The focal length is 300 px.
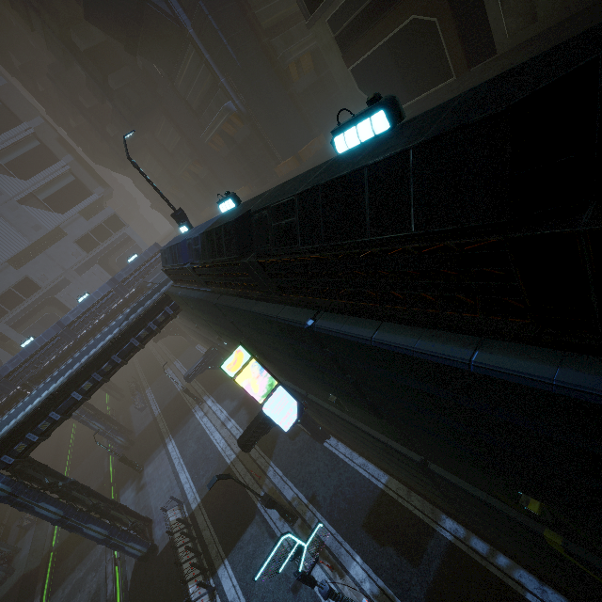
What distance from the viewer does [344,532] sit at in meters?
14.1

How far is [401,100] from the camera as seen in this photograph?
54.4ft

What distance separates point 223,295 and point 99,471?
122 ft

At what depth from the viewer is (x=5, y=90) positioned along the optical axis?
44.8 meters

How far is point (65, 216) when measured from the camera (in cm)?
4734

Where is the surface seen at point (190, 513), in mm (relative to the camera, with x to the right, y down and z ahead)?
(-7556, 14501, 20578)

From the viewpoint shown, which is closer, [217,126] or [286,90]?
[286,90]

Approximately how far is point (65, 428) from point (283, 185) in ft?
216

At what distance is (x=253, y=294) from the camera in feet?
28.4

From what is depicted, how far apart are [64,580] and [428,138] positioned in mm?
38552

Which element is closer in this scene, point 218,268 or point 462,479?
point 462,479

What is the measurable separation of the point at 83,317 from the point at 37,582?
22342 mm

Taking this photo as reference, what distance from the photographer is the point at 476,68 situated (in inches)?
528

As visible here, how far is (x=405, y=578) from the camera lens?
11711 millimetres

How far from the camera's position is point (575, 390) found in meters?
2.68

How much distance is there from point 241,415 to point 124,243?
41.9 meters

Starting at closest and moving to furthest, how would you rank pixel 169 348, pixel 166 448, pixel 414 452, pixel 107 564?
pixel 414 452 < pixel 107 564 < pixel 166 448 < pixel 169 348

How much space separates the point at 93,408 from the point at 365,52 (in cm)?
3917

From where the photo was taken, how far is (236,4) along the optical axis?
21.1 metres

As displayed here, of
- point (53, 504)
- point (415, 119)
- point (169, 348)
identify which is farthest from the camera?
point (169, 348)

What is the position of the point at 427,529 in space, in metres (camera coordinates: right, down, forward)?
(5.23, 9.43, 12.44)

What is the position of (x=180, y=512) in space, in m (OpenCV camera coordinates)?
(-8.33, 14.56, 20.75)

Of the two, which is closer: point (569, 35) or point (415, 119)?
point (415, 119)
